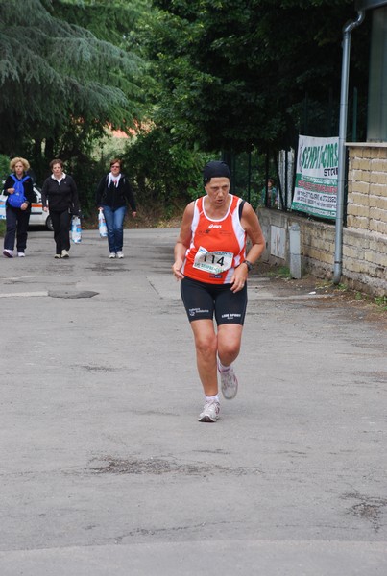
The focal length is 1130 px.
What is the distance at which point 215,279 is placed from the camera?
761cm

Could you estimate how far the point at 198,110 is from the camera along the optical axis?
19297 millimetres

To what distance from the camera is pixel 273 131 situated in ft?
64.1

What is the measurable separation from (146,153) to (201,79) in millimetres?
23109

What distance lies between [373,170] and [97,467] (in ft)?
30.7

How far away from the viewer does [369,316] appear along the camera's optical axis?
13.3 m

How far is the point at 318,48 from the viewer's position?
725 inches

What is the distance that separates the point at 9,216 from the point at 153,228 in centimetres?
1833

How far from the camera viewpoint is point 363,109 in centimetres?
1677

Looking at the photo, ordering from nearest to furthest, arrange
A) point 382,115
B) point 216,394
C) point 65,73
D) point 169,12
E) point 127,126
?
point 216,394, point 382,115, point 169,12, point 65,73, point 127,126

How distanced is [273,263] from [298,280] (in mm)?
2528

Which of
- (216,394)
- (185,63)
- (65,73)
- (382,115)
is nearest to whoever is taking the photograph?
(216,394)

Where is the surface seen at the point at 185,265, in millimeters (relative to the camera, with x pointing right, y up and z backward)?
(-52, 153, -7695)

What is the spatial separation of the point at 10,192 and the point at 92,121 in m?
19.7

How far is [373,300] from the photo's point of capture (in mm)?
14297

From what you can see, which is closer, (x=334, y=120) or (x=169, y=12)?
(x=334, y=120)

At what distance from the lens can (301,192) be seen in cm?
1830

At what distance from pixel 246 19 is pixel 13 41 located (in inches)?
576

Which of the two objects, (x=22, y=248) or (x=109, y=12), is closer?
(x=22, y=248)

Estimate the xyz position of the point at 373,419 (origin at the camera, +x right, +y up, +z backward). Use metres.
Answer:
(1.22, -0.89, -7.73)

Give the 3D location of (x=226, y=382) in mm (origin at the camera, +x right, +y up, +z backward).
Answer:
(228, -661, -7926)

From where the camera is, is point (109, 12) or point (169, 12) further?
point (109, 12)

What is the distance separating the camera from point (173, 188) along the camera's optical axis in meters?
42.3
